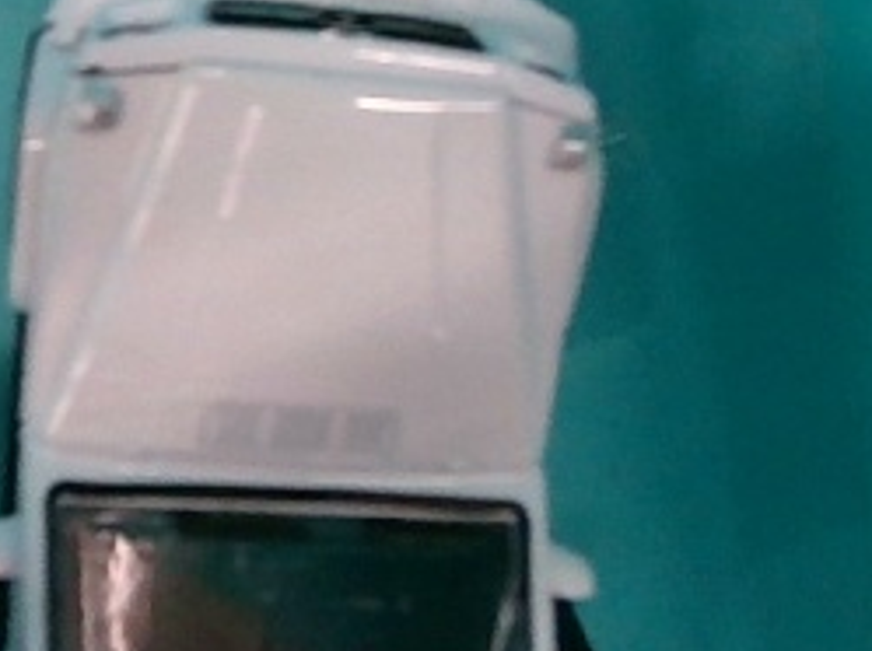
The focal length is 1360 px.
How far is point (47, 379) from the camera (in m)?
0.109
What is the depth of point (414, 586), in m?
0.111
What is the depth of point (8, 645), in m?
0.120
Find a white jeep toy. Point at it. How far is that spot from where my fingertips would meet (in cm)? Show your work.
Where the fingertips would meet: pixel (181, 624), depth ≈ 16.4 cm
White jeep toy: pixel (306, 204), depth ≈ 10.8 cm
Ahead = object depth − fingertip depth = 10.8 − 16.4 = -5.6 cm
Right of the fingertips ≈ 1.4 cm
Down from the fingertips ≈ -5.4 cm
Total distance = √(ahead² + right² + down²) = √((-5.6)² + 1.4² + (-5.4)²) = 7.9 cm
